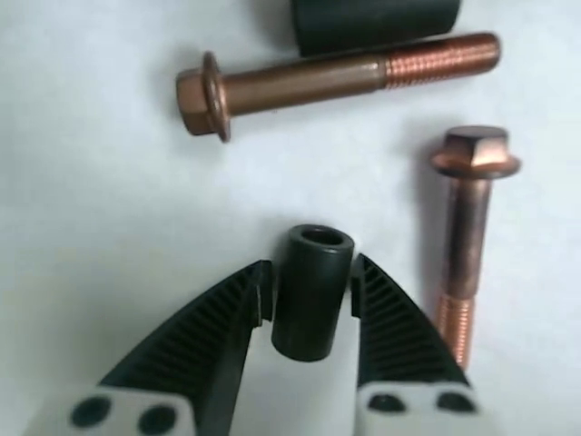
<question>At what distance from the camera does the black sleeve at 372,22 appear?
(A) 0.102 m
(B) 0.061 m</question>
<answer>(A) 0.102 m</answer>
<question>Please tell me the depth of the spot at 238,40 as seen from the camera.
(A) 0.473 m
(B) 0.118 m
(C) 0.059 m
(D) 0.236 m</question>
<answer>(B) 0.118 m</answer>
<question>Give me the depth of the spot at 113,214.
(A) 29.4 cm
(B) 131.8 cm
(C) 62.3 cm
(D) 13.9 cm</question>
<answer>(D) 13.9 cm</answer>
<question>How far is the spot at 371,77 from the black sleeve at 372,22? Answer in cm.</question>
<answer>1.6 cm.</answer>
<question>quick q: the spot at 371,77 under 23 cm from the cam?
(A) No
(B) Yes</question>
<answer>(B) Yes</answer>
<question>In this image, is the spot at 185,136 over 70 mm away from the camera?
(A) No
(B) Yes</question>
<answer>(B) Yes</answer>
